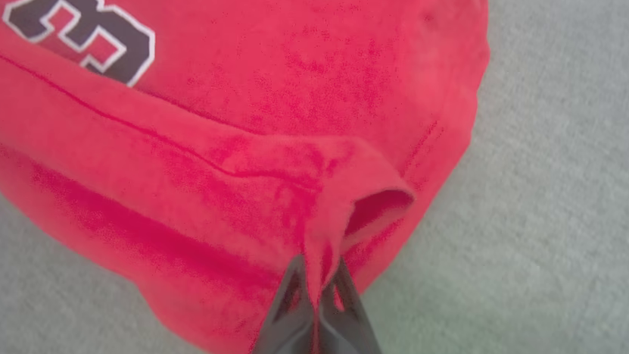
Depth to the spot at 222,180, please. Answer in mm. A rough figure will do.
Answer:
139 millimeters.
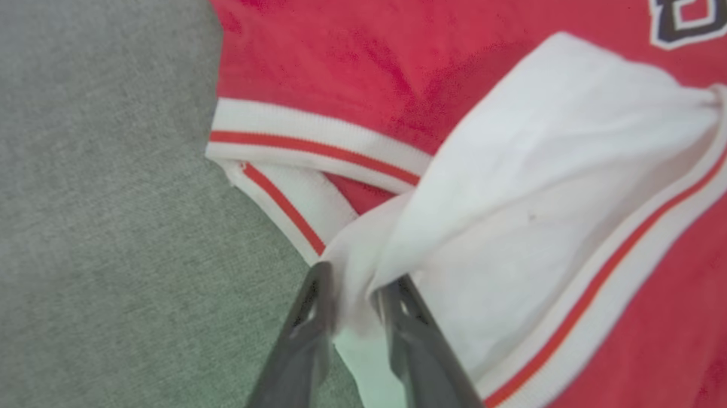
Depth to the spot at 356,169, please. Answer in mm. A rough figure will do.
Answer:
112 millimeters.
